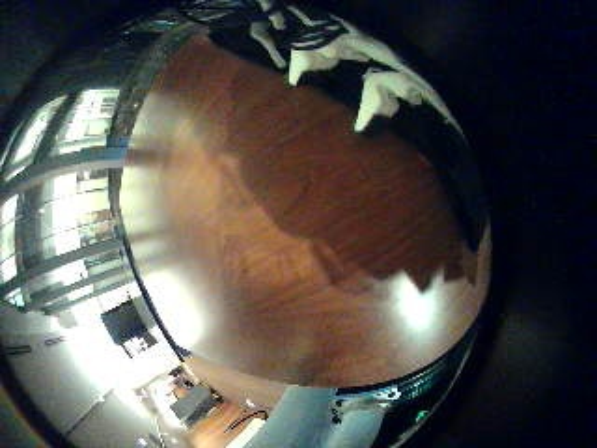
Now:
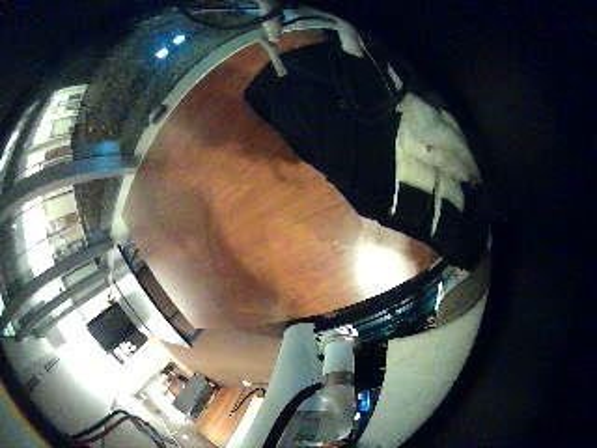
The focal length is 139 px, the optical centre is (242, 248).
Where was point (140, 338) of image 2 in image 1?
[150, 339]
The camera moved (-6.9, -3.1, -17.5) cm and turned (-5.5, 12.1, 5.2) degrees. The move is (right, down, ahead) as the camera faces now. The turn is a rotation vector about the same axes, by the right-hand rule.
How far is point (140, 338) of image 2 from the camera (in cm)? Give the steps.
Same point in image 1: (150, 339)
Lens distortion: too large to triangulate
Depth by eye ≈ 431.9 cm
